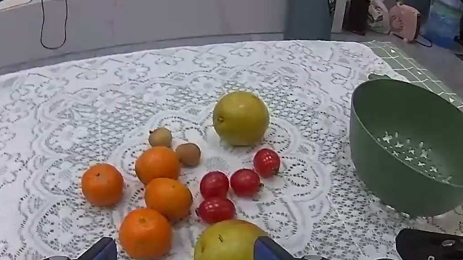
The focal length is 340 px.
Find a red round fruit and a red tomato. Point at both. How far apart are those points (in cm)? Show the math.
Red round fruit: at (213, 185), depth ≈ 32.8 cm
Red tomato: at (216, 209), depth ≈ 30.5 cm
Difference in the image plane ≈ 2.1 cm
Depth difference = 32.8 - 30.5 = 2.3 cm
Distance = √(difference in the image plane² + depth difference²) = √(2.1² + 2.3²) = 3.1 cm
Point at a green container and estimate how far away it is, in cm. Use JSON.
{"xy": [419, 154], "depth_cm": 38.4}
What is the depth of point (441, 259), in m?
0.11
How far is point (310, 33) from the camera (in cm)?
148.1
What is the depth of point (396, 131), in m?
0.40
